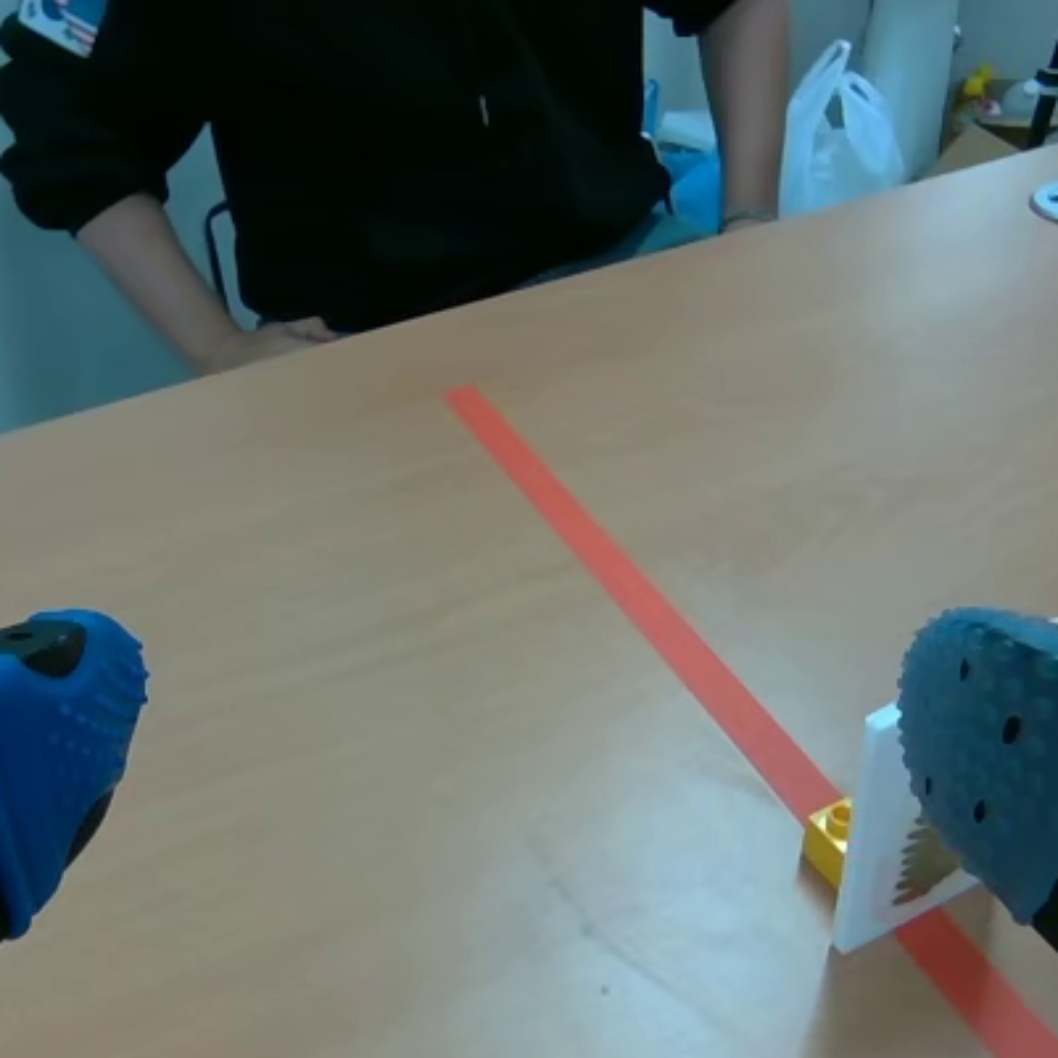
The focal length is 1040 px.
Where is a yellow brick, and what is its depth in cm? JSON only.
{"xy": [821, 845], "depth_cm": 33.2}
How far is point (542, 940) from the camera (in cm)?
33.0
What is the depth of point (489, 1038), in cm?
30.8
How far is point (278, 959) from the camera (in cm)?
33.3
